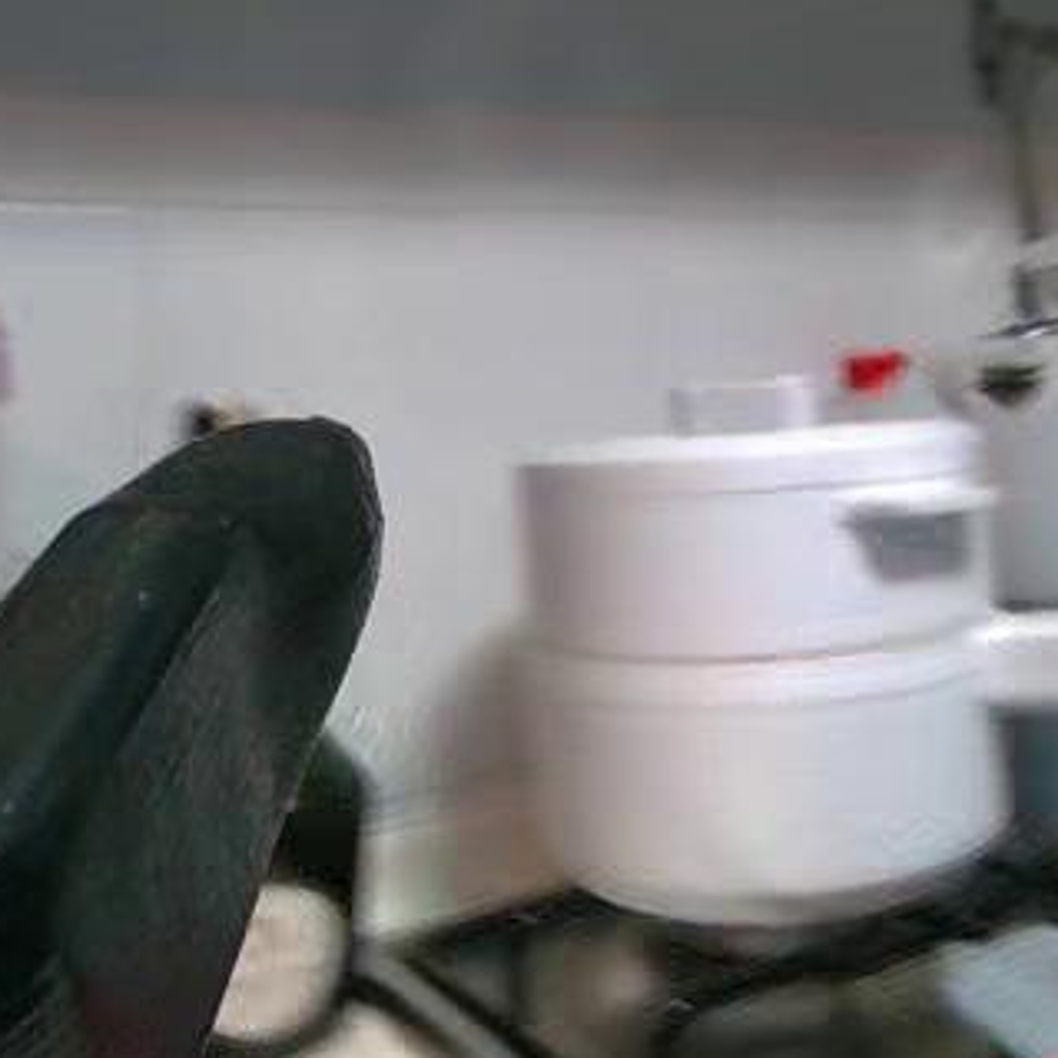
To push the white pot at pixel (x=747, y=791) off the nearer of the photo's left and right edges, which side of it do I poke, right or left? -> left
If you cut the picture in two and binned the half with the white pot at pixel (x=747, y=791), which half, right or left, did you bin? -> right
